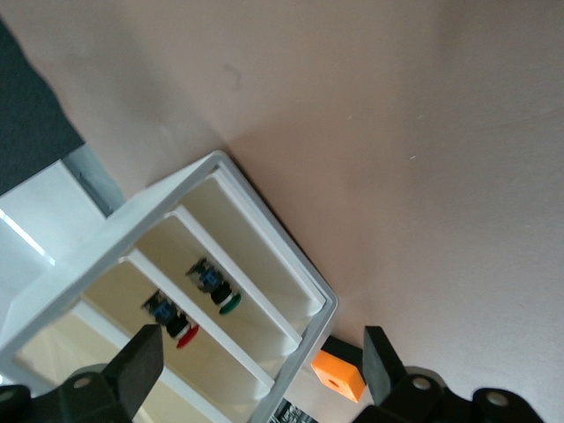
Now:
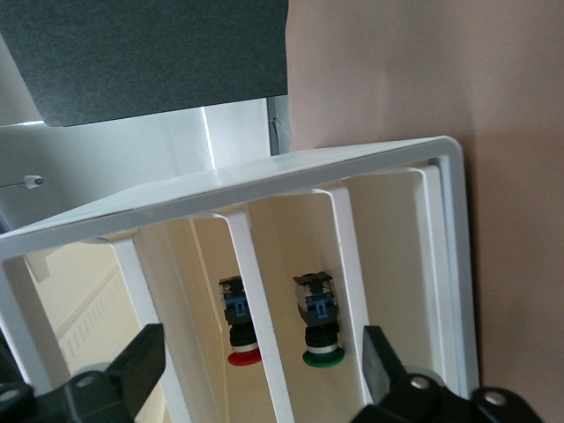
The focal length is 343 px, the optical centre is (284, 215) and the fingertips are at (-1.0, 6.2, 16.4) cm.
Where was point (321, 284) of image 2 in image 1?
[202, 265]
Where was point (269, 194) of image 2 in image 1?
[141, 231]
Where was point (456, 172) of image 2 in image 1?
[230, 166]
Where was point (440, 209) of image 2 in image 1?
[236, 191]
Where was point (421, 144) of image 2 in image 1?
[206, 160]
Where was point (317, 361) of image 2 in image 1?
[227, 310]
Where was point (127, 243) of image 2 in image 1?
[80, 304]
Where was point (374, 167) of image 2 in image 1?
[189, 186]
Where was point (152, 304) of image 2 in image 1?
[118, 330]
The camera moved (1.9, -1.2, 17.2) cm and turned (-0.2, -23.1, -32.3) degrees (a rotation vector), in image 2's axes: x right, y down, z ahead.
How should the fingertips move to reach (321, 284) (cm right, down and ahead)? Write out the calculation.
Match in image 1: (202, 265)
Lens distortion: small
With the camera's turn undone = (202, 265) rotated by (0.2, 23.1, 32.3) degrees = (322, 250)
Disparity in y = 250 − 284 = -34 px
Pixels from centre = 250 − 215 = 35 px
Depth = (focal length × move down − pixels from centre × move ahead) / disparity = (343 × (-1.2) − 35 × 17.2) / (-34) = (-411.6 − 602) / (-34) = -1013.6 / (-34) = 29.8 cm
Right of the camera = (x − centre x) × depth / focal length = (321 − 284) × 29.8 / 343 = 3.2 cm
Down from the camera = (y − centre y) × depth / focal length = (284 − 215) × 29.8 / 343 = 6.0 cm
Offset = (right, down, depth) − fingertips = (3.2, 6.0, 29.8) − (-1.0, 6.2, 16.4) = (4.2, -0.2, 13.4) cm
Between the fingers? no
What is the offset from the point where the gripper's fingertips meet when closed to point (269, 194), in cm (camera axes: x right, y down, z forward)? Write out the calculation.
Match in image 1: (141, 231)
Lens distortion: small
With the camera's turn undone = (141, 231) rotated by (0.2, 23.1, 32.3) degrees = (293, 192)
Disparity in x = 293 − 269 = 24 px
Pixels from centre = 293 − 284 = 9 px
Depth = (focal length × move right − pixels from centre × move ahead) / disparity = (343 × 1.9 − 9 × 17.2) / 24 = (651.7 − 154.8) / 24 = 496.9 / 24 = 20.7 cm
Right of the camera = (x − centre x) × depth / focal length = (269 − 284) × 20.7 / 343 = -0.9 cm
Down from the camera = (y − centre y) × depth / focal length = (194 − 215) × 20.7 / 343 = -1.3 cm
Offset = (right, down, depth) − fingertips = (-0.9, -1.3, 20.7) − (-1.0, 6.2, 16.4) = (0.1, -7.5, 4.3) cm
Between the fingers? no
